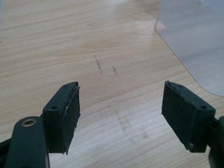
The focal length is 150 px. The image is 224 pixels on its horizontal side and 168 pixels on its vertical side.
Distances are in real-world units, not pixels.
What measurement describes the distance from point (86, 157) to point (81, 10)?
0.28 meters

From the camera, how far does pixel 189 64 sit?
0.734ft

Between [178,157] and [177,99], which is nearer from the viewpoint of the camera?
[177,99]

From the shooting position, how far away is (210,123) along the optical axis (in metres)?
0.07

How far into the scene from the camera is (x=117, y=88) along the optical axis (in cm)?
20.5

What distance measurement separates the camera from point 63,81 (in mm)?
209

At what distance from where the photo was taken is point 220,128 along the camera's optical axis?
0.07 metres

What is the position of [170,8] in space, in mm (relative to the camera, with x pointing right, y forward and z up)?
(84, 222, 109)

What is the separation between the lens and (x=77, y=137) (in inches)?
6.63

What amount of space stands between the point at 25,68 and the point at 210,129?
9.20 inches

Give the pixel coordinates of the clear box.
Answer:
[209, 45]

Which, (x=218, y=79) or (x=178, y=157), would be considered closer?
(x=178, y=157)

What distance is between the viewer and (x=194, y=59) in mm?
215

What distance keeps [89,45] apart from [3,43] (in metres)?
0.15

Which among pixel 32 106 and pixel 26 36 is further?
pixel 26 36

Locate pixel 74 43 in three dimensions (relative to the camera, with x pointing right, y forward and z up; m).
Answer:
(-0.063, 0.253, 0.069)

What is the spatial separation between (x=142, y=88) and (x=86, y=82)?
7.6cm

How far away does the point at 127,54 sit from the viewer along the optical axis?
241 mm
